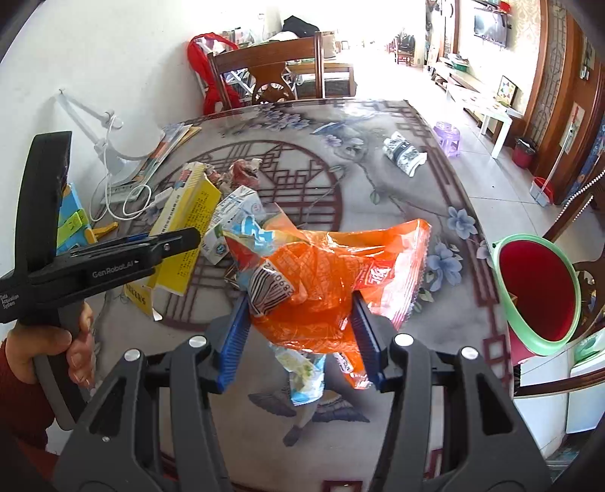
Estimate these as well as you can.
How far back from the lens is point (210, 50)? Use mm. 776 millimetres
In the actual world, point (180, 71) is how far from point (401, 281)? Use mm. 1182 millimetres
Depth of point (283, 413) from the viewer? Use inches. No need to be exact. 8 inches
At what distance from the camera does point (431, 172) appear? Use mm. 380 millimetres
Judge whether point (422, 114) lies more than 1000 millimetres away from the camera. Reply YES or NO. YES
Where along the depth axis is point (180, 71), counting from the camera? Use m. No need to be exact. 0.76 metres
